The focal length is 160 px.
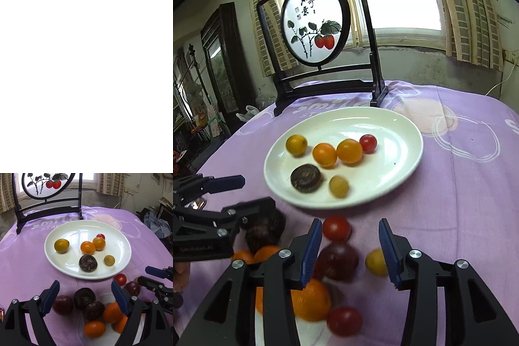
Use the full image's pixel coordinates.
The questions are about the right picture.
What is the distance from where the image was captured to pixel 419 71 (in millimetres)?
780

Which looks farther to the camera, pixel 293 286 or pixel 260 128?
pixel 260 128

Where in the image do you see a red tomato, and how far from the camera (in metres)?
(336, 228), 0.161 metres

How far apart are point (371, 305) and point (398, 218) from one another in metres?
0.101

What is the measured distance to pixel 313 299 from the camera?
0.101 m

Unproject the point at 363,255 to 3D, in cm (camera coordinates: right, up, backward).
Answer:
(1.8, -8.6, -15.5)

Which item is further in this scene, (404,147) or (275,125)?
(275,125)

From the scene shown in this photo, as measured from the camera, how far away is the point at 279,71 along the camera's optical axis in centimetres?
46.0

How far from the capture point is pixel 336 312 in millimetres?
101

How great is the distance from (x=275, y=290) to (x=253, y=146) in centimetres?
40.1

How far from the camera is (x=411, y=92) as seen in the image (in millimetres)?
411

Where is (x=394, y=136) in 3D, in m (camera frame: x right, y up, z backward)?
(0.084, 0.063, -0.272)

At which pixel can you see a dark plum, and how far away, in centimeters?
[338,261], 12.5 centimeters

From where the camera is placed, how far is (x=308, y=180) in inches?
8.29

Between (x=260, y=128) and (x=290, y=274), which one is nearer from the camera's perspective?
(x=290, y=274)

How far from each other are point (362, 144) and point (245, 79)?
1.604 metres

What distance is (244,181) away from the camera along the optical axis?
190 mm

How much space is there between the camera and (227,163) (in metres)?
0.349

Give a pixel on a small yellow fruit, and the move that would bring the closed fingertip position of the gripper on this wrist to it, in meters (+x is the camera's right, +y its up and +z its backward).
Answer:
[375, 262], offset (0.021, -0.036, -0.002)

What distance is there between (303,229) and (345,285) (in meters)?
0.086
